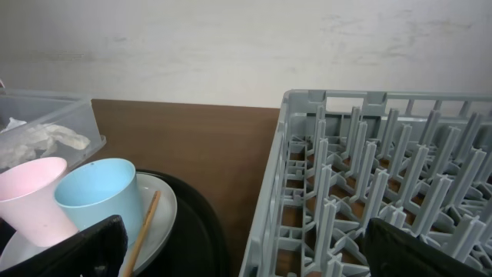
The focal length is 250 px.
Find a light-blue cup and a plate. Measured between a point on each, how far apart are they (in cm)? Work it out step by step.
Light-blue cup: at (96, 191), depth ≈ 27.9 cm
Plate: at (19, 250), depth ≈ 27.2 cm
Gap across the image ≈ 10.2 cm
Depth gap = 27.9 − 27.2 = 0.7 cm
Total distance = √(gap across the image² + depth gap²) = √(10.2² + 0.7²) = 10.2 cm
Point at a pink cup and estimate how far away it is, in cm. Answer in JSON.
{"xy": [31, 211], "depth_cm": 24.9}
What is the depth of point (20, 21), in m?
0.705
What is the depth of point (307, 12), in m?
0.511
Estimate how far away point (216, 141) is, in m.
0.502
